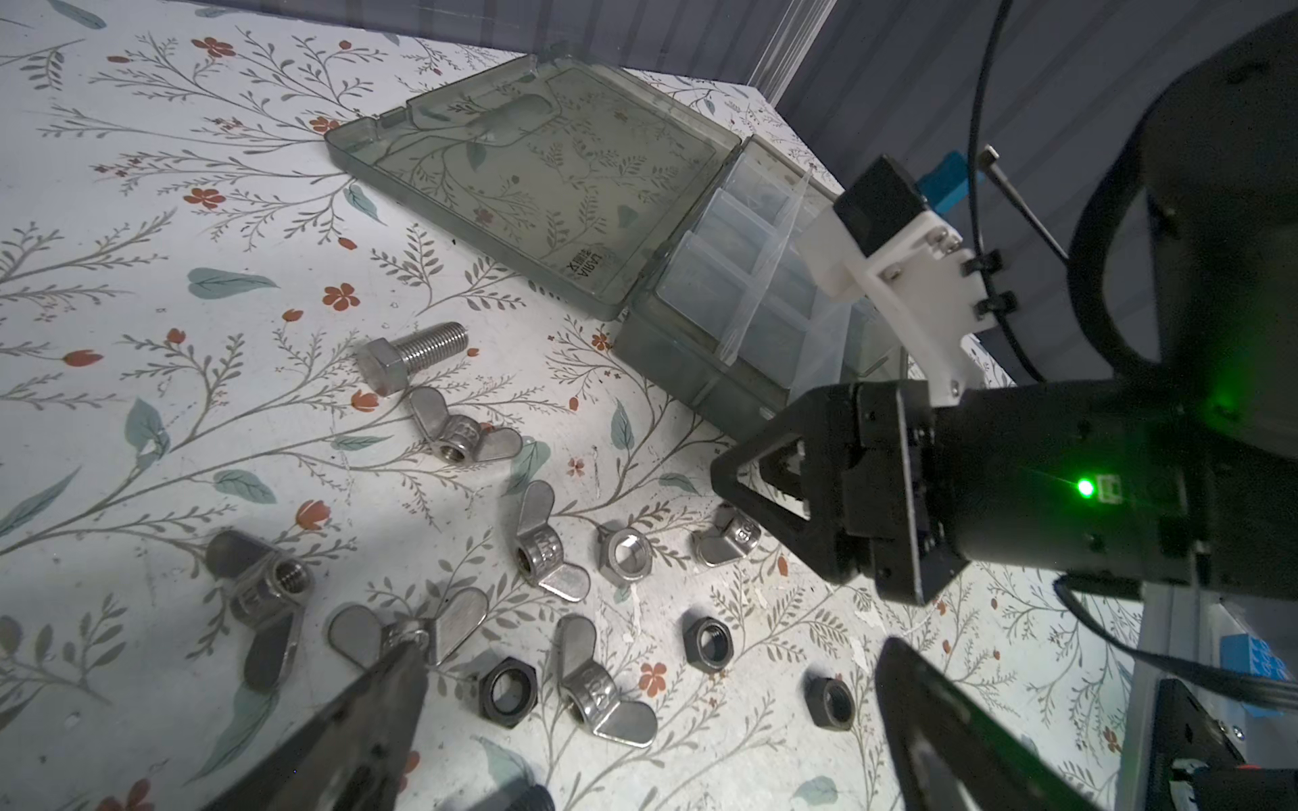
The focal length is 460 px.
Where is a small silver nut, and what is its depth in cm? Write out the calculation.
Pixel: (624, 553)
Edges: (599, 555), (651, 558)
Span in pixels = √((651 - 599)² + (558 - 555)²) = 52 px
Actual span ≈ 2.6 cm
Depth = focal length × actual span / span in pixels = 460 × 2.6 / 52 = 23.0 cm
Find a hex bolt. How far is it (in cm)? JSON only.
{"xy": [389, 361], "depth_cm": 20.7}
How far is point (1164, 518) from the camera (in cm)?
11.9
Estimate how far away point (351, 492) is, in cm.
19.6
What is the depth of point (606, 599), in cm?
21.9
